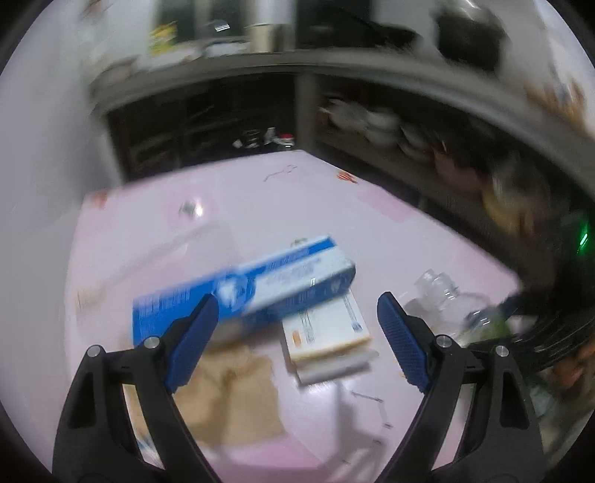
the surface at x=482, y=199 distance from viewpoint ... 60.3 cm
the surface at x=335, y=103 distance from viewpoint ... 94.2 cm
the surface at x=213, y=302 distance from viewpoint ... 10.9 cm
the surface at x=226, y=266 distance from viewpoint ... 26.4 cm
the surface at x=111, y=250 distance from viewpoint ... 26.8 cm
